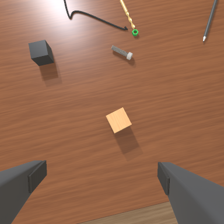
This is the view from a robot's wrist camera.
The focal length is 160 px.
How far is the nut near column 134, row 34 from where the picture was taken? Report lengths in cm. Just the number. 37.8
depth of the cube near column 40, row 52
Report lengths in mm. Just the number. 342
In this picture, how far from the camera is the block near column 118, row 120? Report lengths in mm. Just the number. 314
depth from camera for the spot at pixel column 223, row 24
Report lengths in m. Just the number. 0.387
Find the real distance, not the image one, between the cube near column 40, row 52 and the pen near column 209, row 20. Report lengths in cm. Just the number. 39.2
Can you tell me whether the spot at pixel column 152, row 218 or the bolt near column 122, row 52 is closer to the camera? bolt near column 122, row 52
